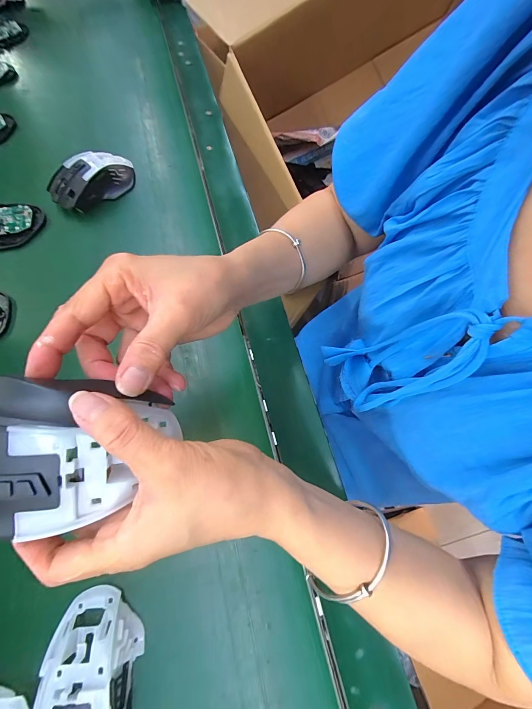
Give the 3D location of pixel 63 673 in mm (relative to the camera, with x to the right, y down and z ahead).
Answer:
(-140, 221, 214)

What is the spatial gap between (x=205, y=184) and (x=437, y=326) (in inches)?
15.11

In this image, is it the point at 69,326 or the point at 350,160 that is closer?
the point at 69,326

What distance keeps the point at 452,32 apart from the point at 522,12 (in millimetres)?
67

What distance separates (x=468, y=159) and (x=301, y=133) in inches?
19.67

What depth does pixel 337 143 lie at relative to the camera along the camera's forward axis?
26.3cm

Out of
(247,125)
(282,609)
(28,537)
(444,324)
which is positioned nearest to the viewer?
(28,537)

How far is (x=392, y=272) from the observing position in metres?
0.235

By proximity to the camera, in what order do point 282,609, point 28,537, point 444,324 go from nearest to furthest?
point 28,537 < point 444,324 < point 282,609

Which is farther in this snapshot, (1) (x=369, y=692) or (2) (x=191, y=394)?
(2) (x=191, y=394)

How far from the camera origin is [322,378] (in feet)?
1.499

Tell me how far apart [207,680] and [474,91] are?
0.427 m

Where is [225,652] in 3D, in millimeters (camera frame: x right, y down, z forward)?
(-32, 235, 244)

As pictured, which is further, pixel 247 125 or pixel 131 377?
pixel 247 125

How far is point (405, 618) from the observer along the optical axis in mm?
186

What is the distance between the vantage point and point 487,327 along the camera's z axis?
0.530 ft

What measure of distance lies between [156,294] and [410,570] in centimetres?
23.9

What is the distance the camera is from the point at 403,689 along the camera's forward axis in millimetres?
235

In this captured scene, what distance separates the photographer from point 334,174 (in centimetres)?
27.2

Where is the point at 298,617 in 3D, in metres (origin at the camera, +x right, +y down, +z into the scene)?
(0.027, 0.216, 0.254)

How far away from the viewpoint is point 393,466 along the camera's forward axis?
39.4cm

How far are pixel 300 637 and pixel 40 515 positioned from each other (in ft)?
0.745

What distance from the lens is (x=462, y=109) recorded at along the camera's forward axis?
0.176 metres
